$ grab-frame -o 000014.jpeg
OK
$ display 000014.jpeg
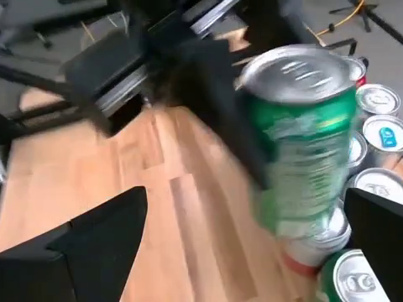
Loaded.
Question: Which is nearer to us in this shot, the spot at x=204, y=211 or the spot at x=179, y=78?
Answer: the spot at x=179, y=78

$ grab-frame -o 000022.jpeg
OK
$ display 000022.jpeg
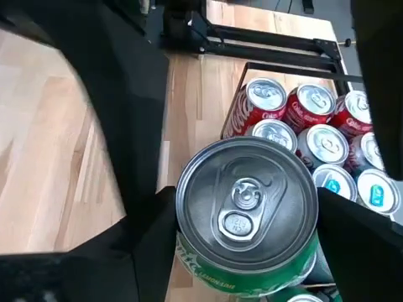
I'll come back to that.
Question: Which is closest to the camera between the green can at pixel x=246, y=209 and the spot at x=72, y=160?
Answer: the green can at pixel x=246, y=209

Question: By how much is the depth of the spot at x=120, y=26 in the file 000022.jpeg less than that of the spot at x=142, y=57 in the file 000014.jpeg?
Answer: 58 mm

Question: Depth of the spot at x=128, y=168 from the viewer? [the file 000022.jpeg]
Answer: 89 mm

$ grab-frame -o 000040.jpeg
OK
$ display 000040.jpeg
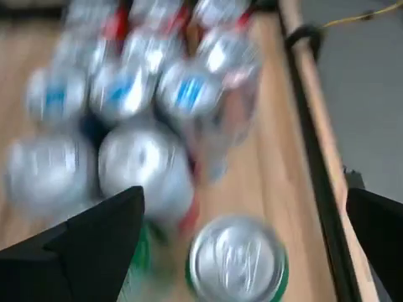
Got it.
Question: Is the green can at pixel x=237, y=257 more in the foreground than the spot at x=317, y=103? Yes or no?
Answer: yes

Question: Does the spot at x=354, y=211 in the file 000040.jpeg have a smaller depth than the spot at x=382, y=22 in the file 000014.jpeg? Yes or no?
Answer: yes

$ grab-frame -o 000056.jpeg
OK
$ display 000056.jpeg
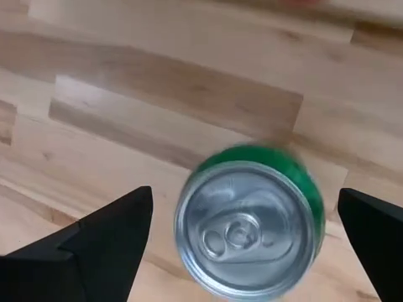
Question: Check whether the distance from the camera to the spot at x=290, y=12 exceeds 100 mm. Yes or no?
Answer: yes

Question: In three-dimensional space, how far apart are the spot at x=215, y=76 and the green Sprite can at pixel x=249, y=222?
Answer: 152 mm

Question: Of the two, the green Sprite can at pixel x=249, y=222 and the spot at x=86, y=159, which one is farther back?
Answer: the spot at x=86, y=159

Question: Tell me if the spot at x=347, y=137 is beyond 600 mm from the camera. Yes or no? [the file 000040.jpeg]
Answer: yes

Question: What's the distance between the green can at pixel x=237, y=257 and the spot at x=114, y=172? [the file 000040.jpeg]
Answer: 102 mm

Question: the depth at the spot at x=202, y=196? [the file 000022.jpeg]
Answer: 105 mm

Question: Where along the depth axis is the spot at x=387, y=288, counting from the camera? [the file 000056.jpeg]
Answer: 75 mm

